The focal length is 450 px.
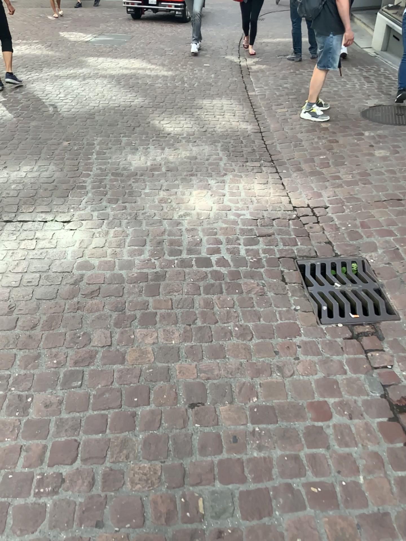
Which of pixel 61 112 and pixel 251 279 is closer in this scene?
pixel 251 279

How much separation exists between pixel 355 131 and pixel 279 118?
0.77 meters

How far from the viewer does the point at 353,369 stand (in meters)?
1.84

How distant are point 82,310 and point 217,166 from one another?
5.97 ft

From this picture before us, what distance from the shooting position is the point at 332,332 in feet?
6.68

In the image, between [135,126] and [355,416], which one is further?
[135,126]

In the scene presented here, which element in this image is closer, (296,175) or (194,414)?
(194,414)

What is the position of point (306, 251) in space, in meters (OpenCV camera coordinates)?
(0.60, -0.08, 2.56)

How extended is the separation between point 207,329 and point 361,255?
105 cm

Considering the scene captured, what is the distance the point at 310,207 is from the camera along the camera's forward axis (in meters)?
2.96

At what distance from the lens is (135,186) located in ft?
10.3

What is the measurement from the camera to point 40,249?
8.17 feet

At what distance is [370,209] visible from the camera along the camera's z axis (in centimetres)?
287

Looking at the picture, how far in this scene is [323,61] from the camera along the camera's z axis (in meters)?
3.92

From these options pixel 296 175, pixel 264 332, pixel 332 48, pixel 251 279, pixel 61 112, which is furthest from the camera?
pixel 61 112

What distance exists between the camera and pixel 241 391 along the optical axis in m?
1.74

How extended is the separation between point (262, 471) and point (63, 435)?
0.69m

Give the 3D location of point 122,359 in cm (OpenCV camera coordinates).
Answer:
(-33, 39, 186)

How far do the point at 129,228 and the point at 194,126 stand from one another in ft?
6.30

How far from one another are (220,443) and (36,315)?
3.43ft

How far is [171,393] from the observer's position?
173 centimetres

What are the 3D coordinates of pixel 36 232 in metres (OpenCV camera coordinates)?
(-0.97, -0.19, 2.63)

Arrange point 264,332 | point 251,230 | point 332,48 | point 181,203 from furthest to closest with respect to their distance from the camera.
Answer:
1. point 332,48
2. point 181,203
3. point 251,230
4. point 264,332
